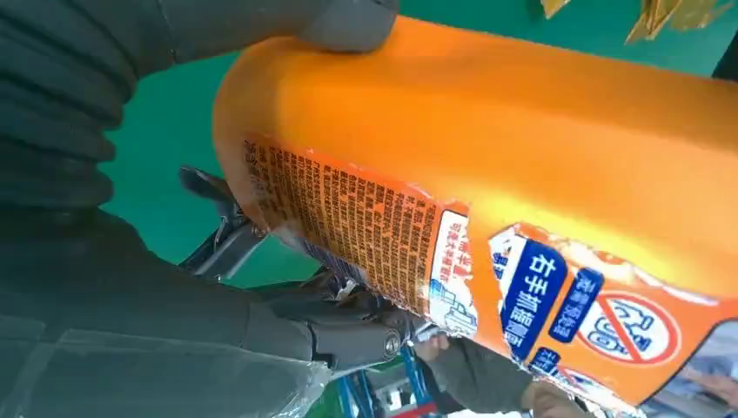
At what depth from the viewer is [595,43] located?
1.269ft

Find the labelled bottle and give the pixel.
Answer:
[540, 166]

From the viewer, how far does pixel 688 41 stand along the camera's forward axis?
0.41 metres

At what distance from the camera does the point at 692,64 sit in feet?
1.43
